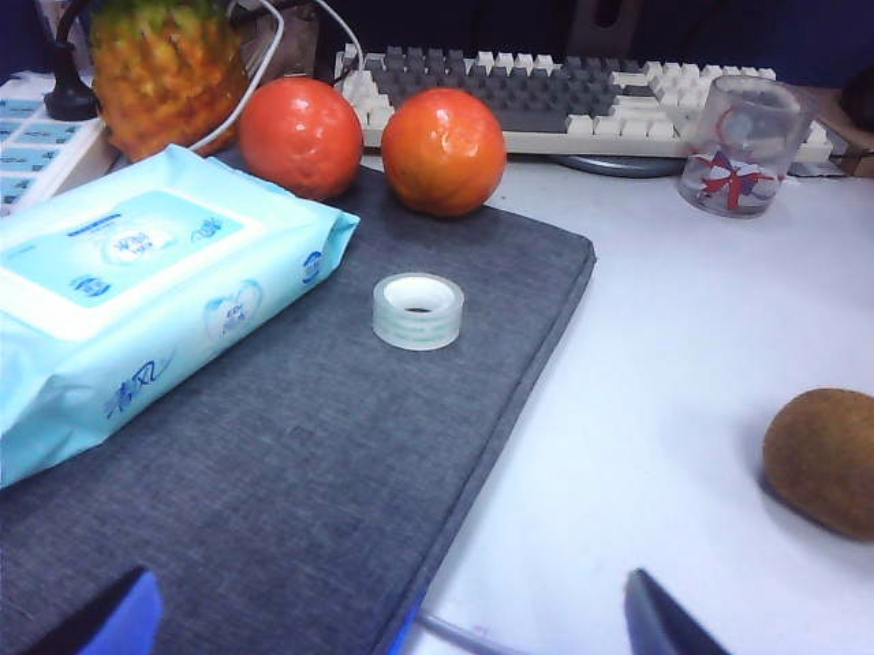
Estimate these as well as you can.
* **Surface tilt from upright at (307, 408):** 89 deg
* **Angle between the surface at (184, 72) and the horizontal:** 78 deg
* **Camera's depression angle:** 39 deg
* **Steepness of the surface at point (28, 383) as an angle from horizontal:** 34 deg
